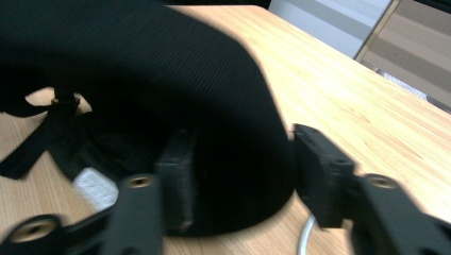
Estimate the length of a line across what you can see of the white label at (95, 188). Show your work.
Real size ~ 1.9 cm
Edges: (86, 198), (107, 178)
Apparent size = sqrt((107 - 86)**2 + (198 - 178)**2) = 29 px
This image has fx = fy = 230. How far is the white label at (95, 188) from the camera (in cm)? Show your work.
Depth = focal length * real size / apparent size = 230 * 1.9 / 29 = 15.1 cm
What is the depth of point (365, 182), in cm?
6.7
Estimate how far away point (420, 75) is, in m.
1.146
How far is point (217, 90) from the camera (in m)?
0.069
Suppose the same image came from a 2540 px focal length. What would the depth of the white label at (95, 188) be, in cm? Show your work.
Depth = focal length * real size / apparent size = 2540 * 1.9 / 29 = 166.4 cm
